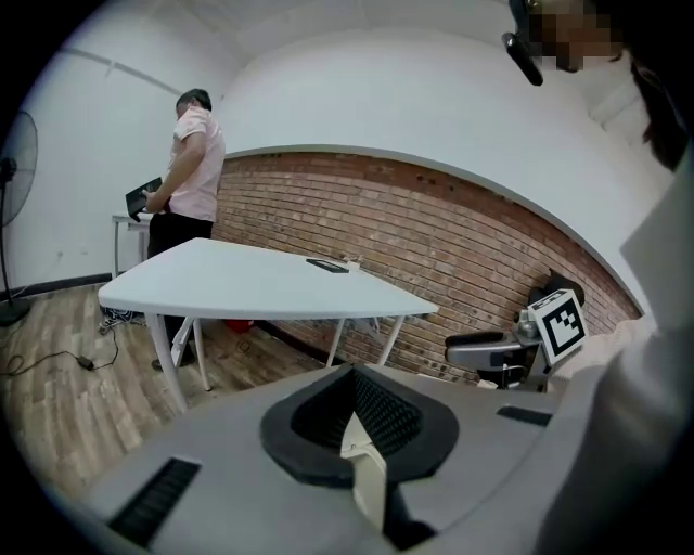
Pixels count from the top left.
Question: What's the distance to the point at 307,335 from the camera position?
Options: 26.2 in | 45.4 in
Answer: 45.4 in

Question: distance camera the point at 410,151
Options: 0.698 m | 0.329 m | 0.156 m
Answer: 0.698 m

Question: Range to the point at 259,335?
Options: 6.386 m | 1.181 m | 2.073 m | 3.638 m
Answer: 1.181 m

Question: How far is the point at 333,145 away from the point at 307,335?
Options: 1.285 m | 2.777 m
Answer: 1.285 m

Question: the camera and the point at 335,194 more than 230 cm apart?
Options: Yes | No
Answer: No

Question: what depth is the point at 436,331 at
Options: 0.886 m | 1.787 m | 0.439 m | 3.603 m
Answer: 0.886 m

